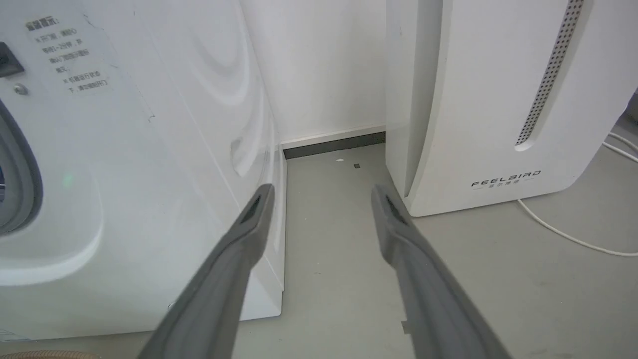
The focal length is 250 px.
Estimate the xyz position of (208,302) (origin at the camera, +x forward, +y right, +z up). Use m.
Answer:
(0.059, -0.027, -0.031)

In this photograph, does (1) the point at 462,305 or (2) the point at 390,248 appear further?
(2) the point at 390,248

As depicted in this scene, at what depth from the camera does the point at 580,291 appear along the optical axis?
40.2 centimetres

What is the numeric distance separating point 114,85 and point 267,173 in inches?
14.19

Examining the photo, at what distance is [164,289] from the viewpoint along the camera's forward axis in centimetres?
34.7

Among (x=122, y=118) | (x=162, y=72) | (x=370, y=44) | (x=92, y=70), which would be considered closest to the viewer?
(x=92, y=70)

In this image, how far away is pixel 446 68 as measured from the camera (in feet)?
1.086

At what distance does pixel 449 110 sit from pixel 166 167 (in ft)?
1.259

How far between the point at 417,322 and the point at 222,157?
0.279 metres

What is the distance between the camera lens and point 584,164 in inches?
19.10

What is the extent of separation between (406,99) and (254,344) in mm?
518

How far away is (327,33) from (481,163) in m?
0.467

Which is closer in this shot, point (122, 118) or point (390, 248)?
point (390, 248)

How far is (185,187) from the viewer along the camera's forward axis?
0.749 ft

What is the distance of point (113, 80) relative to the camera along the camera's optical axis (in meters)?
0.164

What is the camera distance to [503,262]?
46.8 centimetres

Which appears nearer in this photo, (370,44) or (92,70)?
(92,70)

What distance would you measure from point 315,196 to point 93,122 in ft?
1.793

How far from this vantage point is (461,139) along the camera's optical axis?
41.2 cm

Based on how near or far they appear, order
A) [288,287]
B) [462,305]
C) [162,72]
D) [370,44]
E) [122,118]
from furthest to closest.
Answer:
1. [370,44]
2. [288,287]
3. [162,72]
4. [122,118]
5. [462,305]

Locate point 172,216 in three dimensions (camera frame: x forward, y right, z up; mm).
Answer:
(251, -151, -40)

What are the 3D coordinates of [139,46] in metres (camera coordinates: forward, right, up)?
(0.178, -0.133, 0.098)

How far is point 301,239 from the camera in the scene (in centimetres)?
59.0
